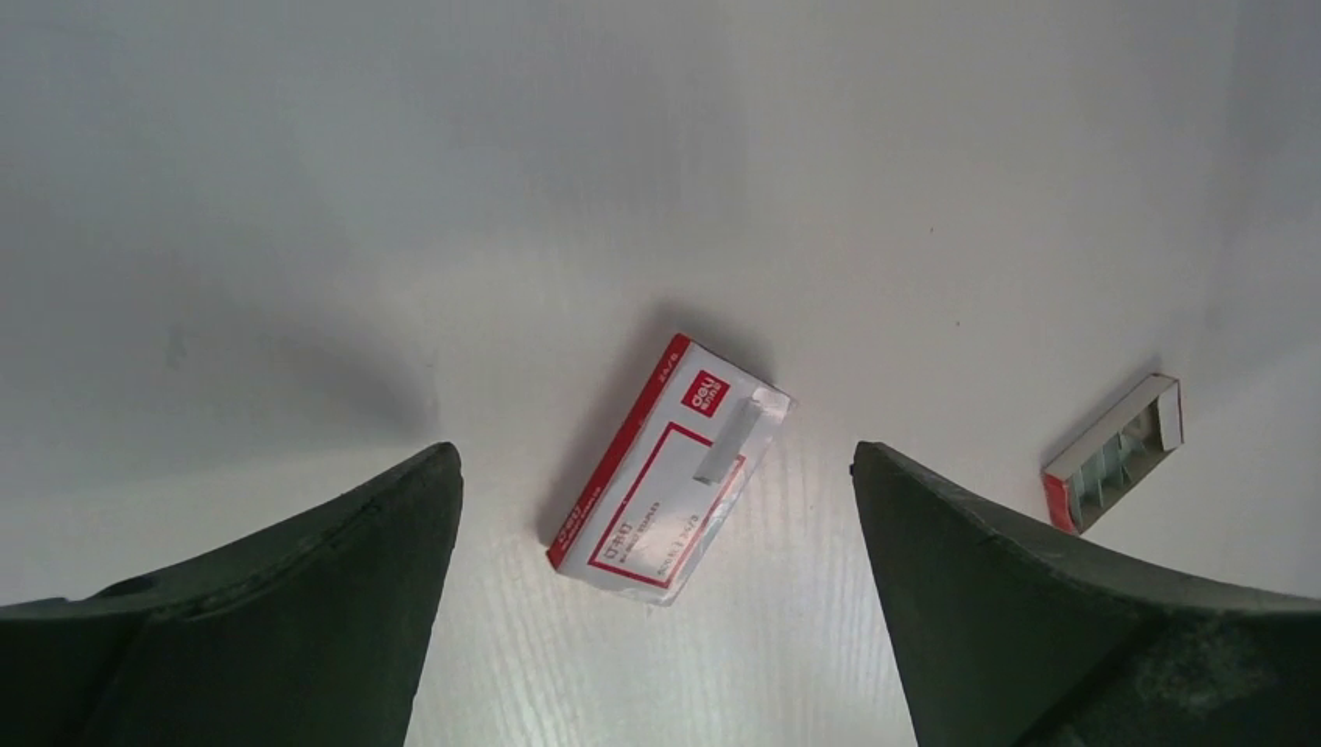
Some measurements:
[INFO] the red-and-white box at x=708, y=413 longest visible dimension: 7 cm
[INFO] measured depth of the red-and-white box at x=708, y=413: 17 cm
